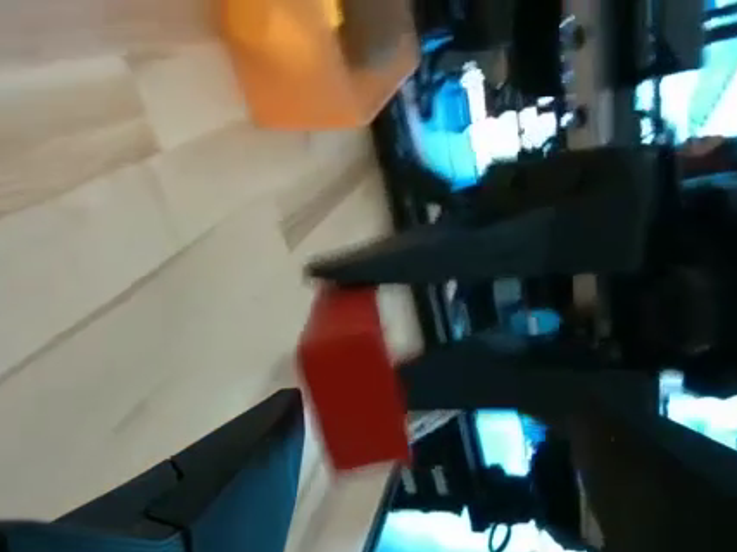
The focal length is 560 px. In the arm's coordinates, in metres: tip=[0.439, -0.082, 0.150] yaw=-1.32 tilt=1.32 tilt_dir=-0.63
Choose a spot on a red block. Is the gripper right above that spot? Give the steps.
Red block: at (347, 370)
Spot straight below the gripper: (353, 418)
Gap right in the image: about -0.003 m
Gap up in the image: about 0.009 m
Image right, in the arm's axes = (cos(yaw), sin(yaw)) = (cos(-1.32), sin(-1.32)) = (0.248, -0.969)
Image up, in the arm's axes = (-sin(yaw), cos(yaw)) = (0.969, 0.248)
Move = gap right * image right + gap up * image up = -0.003 * (0.248, -0.969) + 0.009 * (0.969, 0.248) = (0.008, 0.005) m
Goal = tip + move = (0.439, -0.082) + (0.008, 0.005) = (0.447, -0.077) m
Distance to move = sqrt(0.008^2 + 0.005^2) = 0.009 m
Lined up (within 0.02 m)? 0.009 < 0.02, so yes
